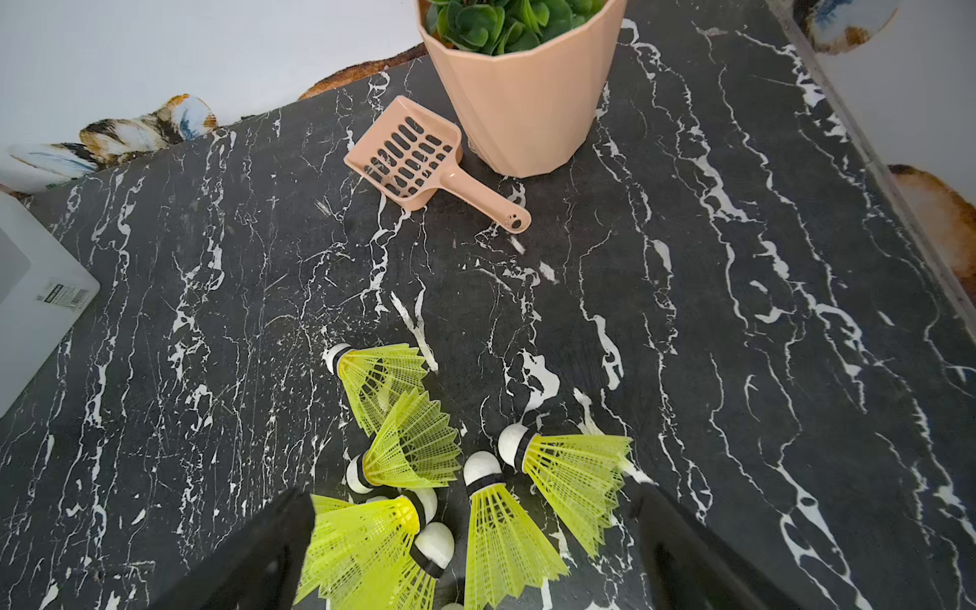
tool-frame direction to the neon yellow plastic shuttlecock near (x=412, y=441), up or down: down
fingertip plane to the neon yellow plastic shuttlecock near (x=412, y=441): 13.0 cm
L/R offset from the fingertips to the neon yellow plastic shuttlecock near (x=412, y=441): left 4.9 cm
